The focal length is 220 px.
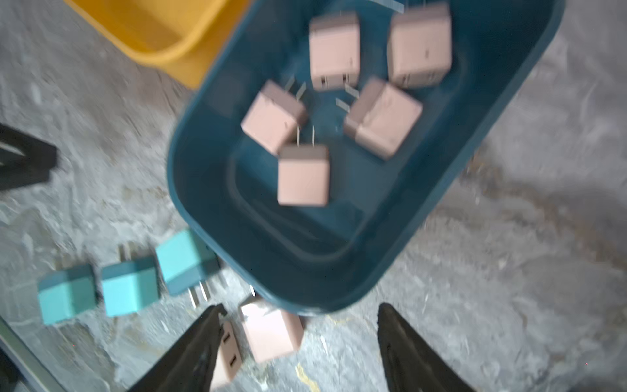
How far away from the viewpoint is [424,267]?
0.180 meters

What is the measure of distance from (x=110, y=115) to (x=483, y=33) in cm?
38.5

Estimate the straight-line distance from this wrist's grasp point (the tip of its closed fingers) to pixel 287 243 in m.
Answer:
0.110

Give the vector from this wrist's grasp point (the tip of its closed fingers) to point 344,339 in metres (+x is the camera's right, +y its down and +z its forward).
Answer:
(0.035, 0.066, 0.093)

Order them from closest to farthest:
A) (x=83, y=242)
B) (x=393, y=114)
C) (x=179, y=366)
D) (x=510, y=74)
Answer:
(x=179, y=366), (x=510, y=74), (x=393, y=114), (x=83, y=242)

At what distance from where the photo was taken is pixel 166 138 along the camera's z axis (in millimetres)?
248

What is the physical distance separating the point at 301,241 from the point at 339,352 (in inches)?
3.66

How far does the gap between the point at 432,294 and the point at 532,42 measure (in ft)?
0.538

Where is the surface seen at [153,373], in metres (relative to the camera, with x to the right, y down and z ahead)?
(-0.042, 0.047, 0.061)

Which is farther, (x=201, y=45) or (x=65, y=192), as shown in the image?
(x=65, y=192)

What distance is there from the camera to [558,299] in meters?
0.159

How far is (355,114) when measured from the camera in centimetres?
17.4

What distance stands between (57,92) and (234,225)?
1.079 ft

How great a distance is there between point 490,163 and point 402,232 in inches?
4.51

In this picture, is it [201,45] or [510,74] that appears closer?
[510,74]

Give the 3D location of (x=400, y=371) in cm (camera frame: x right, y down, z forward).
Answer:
(3.5, 6.0, 7.9)

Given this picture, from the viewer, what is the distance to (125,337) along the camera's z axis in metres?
0.234

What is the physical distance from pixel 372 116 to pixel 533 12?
98mm

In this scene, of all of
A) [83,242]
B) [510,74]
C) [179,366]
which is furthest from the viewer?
[83,242]

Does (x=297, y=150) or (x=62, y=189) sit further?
(x=62, y=189)

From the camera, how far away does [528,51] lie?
0.119 m

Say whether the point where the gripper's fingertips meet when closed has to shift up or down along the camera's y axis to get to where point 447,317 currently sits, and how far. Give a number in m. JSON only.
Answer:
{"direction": "down", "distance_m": 0.040}

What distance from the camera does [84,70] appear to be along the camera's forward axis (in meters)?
0.287

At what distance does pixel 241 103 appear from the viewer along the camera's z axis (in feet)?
0.650

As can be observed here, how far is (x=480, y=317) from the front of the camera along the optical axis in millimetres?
168

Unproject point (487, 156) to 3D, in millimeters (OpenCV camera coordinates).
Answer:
(149, -28, 177)

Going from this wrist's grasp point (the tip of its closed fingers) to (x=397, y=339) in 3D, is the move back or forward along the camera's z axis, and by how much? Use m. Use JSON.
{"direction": "back", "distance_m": 0.018}
